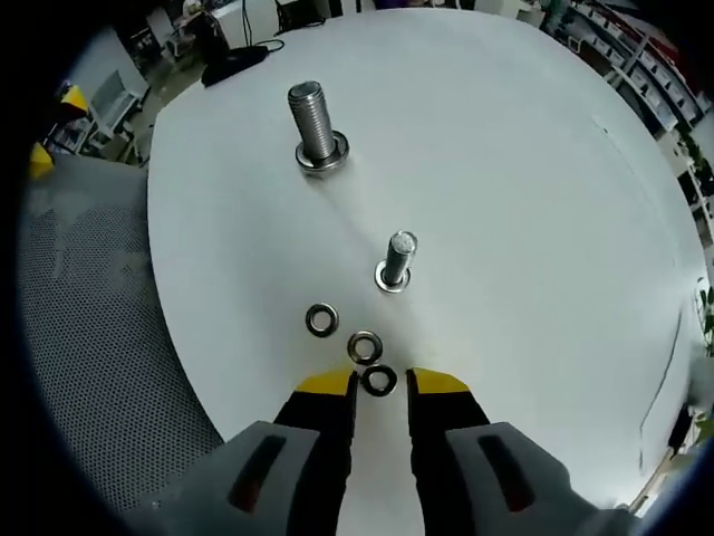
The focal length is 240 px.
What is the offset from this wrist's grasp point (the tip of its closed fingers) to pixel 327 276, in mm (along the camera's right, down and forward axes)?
(-38, -50, 7)

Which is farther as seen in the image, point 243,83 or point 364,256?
point 243,83

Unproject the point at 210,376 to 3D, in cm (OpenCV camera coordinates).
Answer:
(-11.1, 7.5, 12.0)

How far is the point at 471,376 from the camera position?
0.12 metres

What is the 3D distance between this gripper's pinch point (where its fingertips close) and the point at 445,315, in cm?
4.1

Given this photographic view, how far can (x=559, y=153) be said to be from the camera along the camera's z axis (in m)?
0.16

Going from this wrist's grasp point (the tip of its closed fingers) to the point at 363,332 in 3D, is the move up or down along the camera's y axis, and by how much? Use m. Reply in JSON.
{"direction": "up", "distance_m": 0.019}

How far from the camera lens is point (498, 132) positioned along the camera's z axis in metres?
0.16

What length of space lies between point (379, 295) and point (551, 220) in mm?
144

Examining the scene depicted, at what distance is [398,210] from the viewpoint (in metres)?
0.14

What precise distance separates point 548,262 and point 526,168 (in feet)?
0.27

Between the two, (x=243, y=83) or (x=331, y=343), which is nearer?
(x=331, y=343)

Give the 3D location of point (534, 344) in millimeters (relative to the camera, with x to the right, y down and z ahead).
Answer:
(105, 50, 121)

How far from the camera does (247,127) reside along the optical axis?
6.71 inches

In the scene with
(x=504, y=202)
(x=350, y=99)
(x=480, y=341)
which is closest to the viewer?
(x=480, y=341)

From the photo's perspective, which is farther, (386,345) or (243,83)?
(243,83)

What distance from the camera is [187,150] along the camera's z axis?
0.561ft

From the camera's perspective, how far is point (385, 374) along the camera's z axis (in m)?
0.12

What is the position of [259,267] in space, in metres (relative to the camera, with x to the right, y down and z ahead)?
(-0.072, 0.000, 0.137)

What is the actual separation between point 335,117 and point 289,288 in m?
0.14

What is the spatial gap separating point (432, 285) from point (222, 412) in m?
0.17

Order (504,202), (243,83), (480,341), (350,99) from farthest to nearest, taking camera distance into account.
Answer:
1. (243,83)
2. (350,99)
3. (504,202)
4. (480,341)

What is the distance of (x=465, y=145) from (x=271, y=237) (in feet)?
0.52

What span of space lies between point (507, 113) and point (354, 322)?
237mm

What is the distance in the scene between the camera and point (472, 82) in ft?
0.60

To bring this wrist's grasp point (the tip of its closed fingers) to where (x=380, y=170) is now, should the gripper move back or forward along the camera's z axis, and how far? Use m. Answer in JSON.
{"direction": "forward", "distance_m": 0.024}

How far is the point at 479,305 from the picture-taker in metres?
0.13
